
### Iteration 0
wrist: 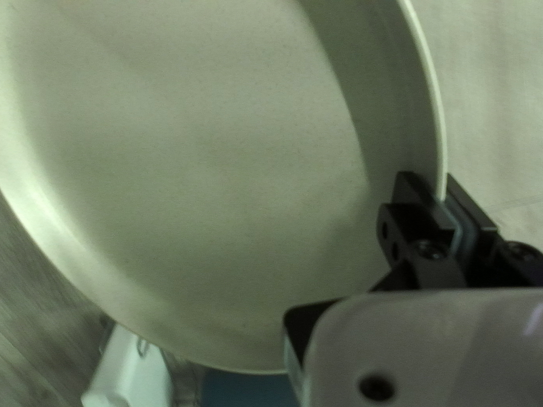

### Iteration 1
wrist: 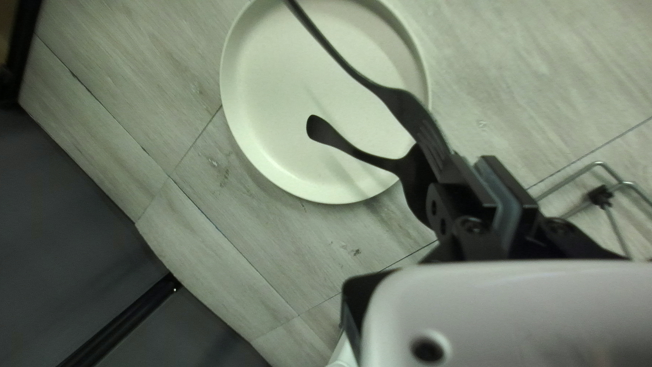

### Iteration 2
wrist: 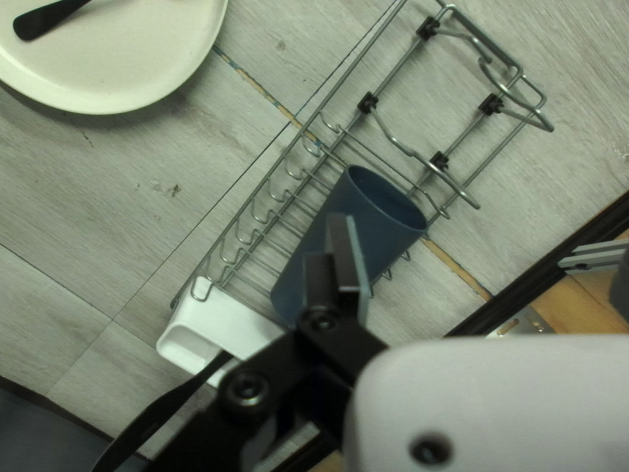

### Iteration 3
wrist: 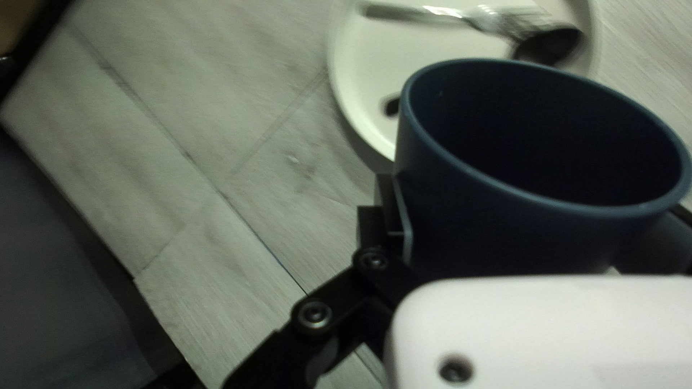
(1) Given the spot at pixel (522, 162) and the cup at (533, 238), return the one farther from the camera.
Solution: spot at pixel (522, 162)
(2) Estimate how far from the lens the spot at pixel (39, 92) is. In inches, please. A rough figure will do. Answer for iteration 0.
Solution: 8
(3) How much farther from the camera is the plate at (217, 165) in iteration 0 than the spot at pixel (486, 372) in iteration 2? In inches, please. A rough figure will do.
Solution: 5
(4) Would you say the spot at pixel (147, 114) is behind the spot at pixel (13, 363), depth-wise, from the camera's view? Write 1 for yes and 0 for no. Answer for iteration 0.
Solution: 0
